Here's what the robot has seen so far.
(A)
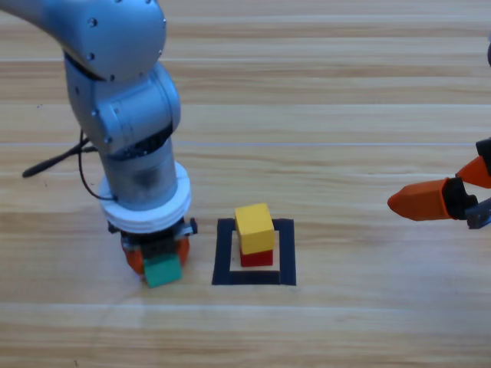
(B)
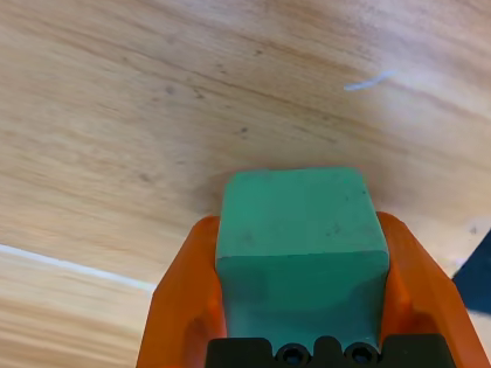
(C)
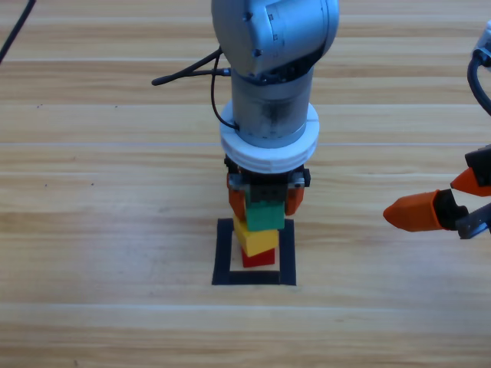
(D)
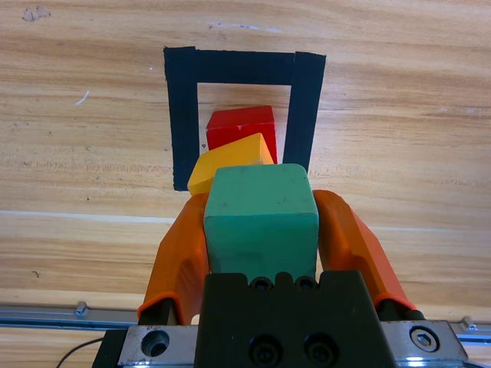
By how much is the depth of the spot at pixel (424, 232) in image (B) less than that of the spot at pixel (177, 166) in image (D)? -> 7.6cm
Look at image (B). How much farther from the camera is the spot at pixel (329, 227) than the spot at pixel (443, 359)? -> 3.9cm
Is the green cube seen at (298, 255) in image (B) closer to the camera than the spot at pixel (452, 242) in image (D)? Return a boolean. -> true
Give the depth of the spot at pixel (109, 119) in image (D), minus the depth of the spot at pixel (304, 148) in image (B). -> 7.2cm
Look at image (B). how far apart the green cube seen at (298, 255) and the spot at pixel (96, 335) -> 11.8cm
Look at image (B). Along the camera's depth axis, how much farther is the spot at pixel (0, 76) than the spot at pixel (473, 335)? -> 4.5cm
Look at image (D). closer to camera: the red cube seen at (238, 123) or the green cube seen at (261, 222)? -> the green cube
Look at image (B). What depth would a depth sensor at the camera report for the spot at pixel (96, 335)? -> 18.7cm
